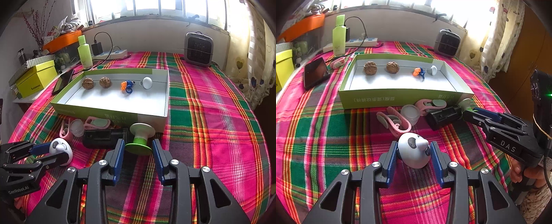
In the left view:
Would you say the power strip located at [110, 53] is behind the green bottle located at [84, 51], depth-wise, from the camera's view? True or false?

True

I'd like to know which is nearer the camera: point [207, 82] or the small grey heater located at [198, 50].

Point [207, 82]

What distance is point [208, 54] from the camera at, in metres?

0.28 m

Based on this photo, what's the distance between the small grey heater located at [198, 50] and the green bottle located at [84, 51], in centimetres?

44 cm

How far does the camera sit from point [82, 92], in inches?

10 in

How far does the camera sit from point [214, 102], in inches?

7 in

